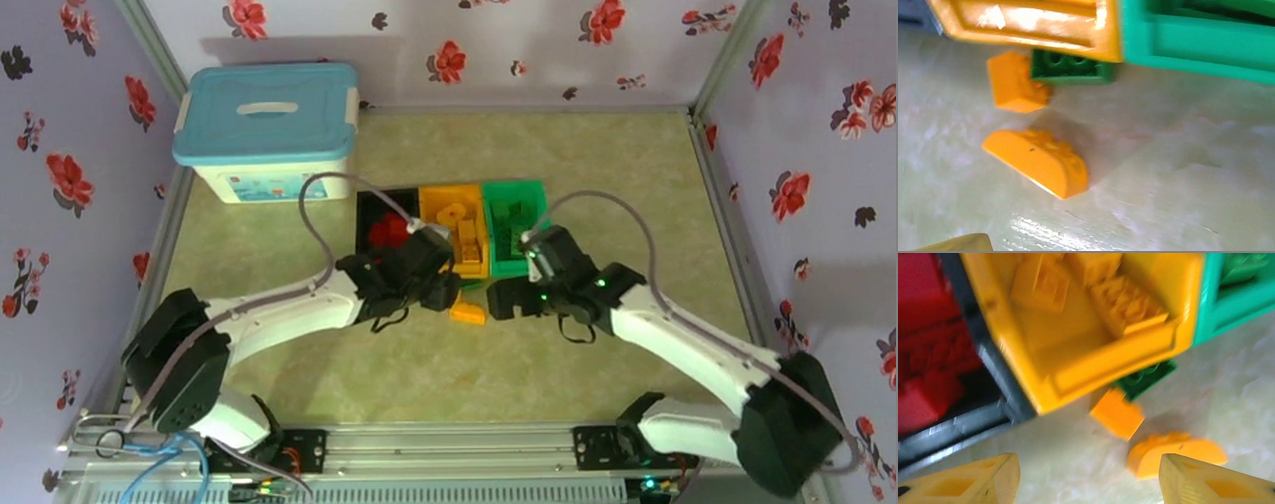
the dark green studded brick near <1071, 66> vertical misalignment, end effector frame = Up: 0.030 meters
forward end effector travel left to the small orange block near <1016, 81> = 0.104 meters
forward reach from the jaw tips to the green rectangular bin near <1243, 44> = 0.071 meters
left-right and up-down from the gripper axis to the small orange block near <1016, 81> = Left: 0.071 meters, up: 0.022 meters
